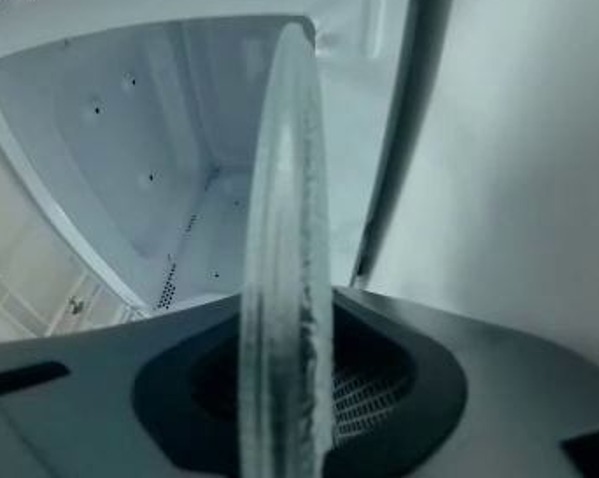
The estimated depth of the point at column 242, row 226 from the camera is 15 inches.
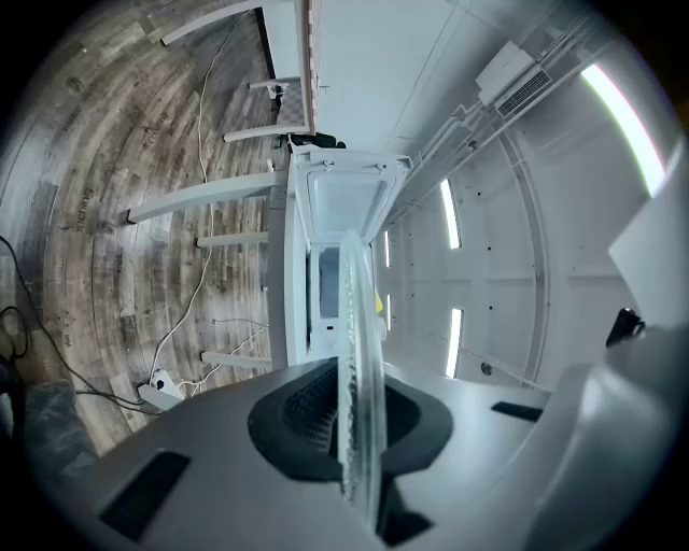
The estimated depth of the point at column 415, row 130 from the camera is 94 inches.
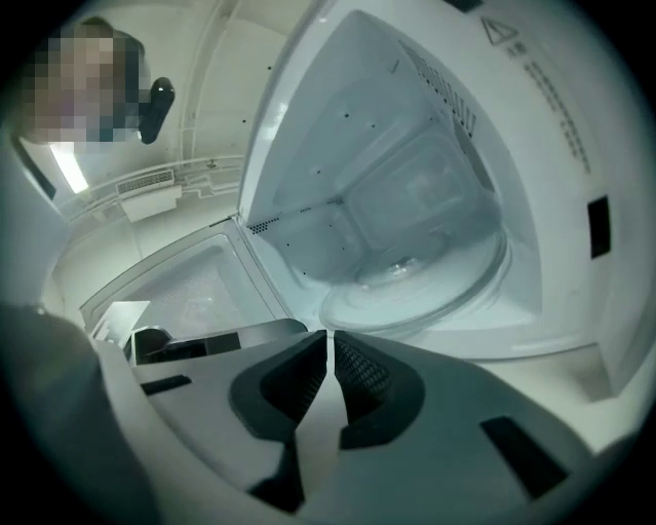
The estimated depth of the point at column 234, row 164 from the camera is 100 inches.
